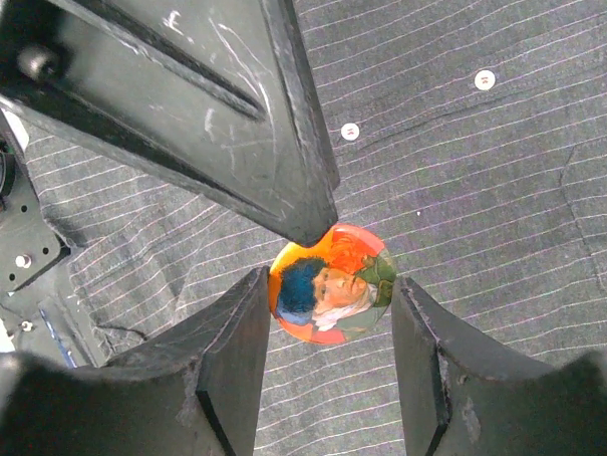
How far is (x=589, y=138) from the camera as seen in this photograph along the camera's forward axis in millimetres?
240

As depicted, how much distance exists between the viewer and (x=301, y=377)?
28.6cm

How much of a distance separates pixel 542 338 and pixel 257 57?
229 mm

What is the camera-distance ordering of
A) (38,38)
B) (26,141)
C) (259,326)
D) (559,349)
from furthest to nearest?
(26,141) > (559,349) > (259,326) > (38,38)

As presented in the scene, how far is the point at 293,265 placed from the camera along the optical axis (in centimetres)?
14.0

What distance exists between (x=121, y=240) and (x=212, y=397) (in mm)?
286

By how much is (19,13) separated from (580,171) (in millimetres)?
265

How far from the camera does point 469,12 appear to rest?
26.4cm

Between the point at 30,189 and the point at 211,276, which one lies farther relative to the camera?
the point at 30,189

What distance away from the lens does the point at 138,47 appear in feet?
0.32

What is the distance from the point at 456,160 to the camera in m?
0.26

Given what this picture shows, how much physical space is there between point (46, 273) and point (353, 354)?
260mm

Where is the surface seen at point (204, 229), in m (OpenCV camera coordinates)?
(-0.071, 0.001, 0.319)

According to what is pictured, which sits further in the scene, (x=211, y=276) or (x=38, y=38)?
(x=211, y=276)

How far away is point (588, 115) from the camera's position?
0.24m

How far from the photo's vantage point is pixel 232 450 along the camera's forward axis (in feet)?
0.31

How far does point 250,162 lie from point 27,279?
338mm

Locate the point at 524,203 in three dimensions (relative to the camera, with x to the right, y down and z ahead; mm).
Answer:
(132, -15, 248)

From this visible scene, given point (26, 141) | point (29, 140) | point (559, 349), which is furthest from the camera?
point (26, 141)

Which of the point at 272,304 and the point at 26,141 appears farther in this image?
the point at 26,141

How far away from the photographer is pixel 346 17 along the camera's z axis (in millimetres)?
286

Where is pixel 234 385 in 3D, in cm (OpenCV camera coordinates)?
(-1.5, 3.5, 9.6)

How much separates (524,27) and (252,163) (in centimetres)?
23.1
